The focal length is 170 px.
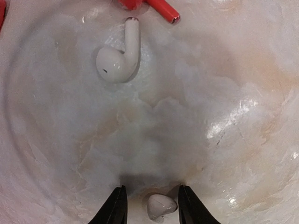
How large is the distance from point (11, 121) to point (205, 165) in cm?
13.6

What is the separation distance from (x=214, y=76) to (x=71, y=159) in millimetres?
96

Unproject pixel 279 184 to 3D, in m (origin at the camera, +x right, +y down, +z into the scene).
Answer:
(0.099, 0.055, 0.090)

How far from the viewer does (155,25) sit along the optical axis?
0.071 metres

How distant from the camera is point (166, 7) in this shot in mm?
64

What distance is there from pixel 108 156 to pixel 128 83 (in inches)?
1.70

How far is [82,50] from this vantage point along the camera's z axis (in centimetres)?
7.6

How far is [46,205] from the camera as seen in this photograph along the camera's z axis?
0.113 metres

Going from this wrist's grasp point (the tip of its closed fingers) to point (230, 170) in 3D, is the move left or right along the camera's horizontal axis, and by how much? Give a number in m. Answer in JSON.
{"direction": "right", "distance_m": 0.048}

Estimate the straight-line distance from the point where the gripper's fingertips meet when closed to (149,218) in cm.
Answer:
2.8

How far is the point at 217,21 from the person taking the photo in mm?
68

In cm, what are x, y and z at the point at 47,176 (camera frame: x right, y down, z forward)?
(-7.7, 4.8, 10.1)

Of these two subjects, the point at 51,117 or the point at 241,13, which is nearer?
the point at 241,13

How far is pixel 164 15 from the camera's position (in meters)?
0.067

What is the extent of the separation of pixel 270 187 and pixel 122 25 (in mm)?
143

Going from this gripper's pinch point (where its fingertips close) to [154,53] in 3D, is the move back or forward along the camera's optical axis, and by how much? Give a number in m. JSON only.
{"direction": "back", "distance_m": 0.020}

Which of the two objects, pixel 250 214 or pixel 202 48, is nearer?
pixel 202 48

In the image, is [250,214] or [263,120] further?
[250,214]

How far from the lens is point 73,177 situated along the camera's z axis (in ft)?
0.323

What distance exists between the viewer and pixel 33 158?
9.8 cm

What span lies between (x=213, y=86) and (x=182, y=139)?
31 millimetres

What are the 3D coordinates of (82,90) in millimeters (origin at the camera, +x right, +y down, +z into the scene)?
(-36, -12, 82)

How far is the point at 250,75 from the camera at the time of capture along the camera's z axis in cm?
7.3

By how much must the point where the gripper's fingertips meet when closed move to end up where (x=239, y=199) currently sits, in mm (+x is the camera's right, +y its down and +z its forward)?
(63, 12, 0)

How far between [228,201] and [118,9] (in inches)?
5.36
